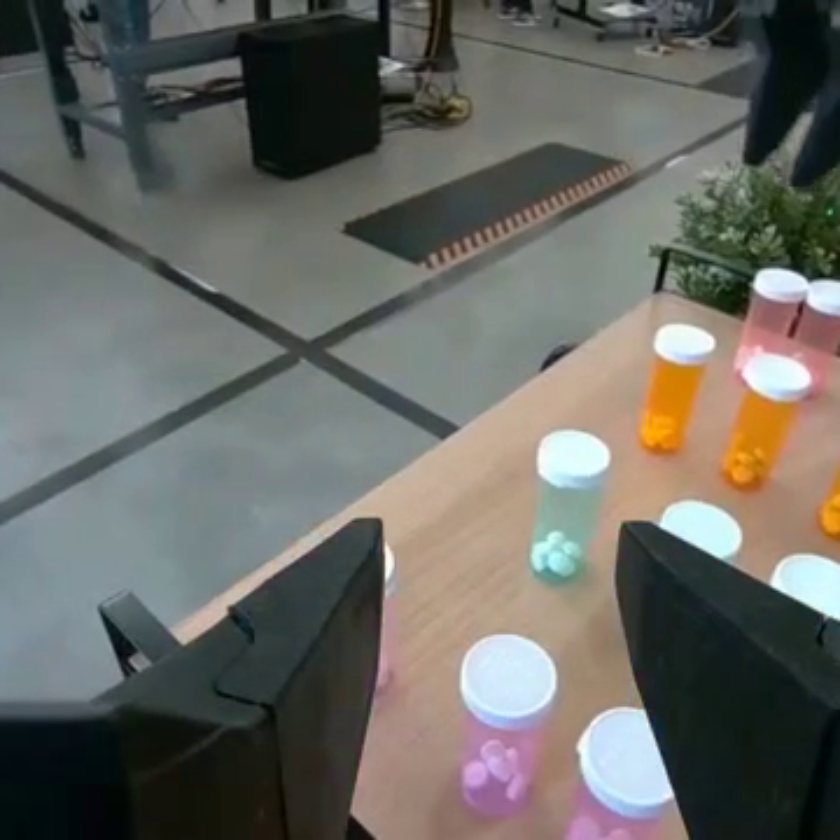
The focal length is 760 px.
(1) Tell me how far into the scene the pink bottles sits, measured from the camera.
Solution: 19.9 cm.
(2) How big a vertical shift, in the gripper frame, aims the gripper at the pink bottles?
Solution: Down: 8.2 cm.
